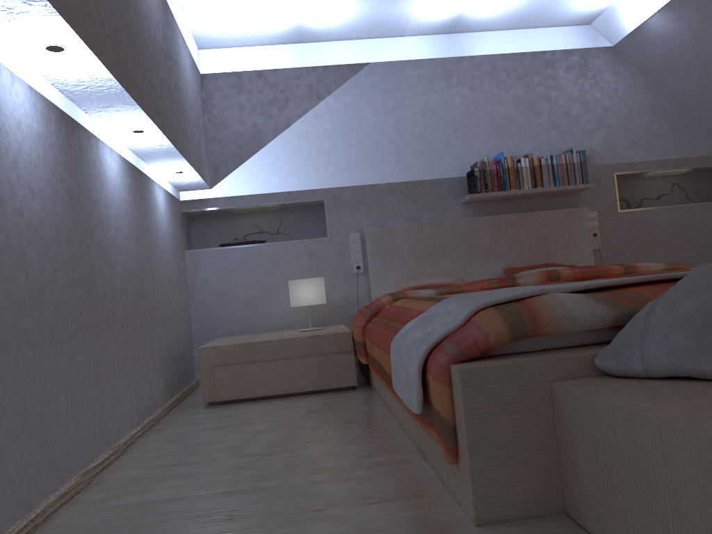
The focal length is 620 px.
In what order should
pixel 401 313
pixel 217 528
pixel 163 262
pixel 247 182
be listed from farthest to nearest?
pixel 247 182 → pixel 163 262 → pixel 401 313 → pixel 217 528

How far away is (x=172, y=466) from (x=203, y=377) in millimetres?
1236

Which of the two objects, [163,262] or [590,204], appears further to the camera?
[590,204]

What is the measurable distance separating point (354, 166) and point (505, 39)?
4.92ft

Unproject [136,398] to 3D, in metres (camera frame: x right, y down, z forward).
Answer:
(-1.00, 0.60, 2.80)

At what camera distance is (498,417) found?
1.42m

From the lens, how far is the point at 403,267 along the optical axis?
14.4ft

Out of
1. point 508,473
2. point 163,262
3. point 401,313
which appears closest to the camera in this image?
point 508,473

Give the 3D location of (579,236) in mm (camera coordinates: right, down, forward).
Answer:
(1630, -226, 4497)

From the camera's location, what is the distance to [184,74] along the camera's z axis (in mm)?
3679

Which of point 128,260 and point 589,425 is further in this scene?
point 128,260

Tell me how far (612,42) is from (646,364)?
4066mm

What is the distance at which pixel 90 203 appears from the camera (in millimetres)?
2422

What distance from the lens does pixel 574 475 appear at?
4.43 ft

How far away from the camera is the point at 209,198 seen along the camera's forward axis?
4.38 metres

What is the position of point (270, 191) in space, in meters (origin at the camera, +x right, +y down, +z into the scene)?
(-0.62, -0.54, 4.42)

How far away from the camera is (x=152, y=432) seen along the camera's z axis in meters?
2.83

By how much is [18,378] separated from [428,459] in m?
1.21

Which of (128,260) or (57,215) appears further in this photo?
(128,260)

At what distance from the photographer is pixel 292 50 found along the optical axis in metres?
4.48

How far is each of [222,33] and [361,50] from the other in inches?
39.8

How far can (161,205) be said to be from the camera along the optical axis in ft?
12.2

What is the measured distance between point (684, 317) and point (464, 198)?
10.3 feet
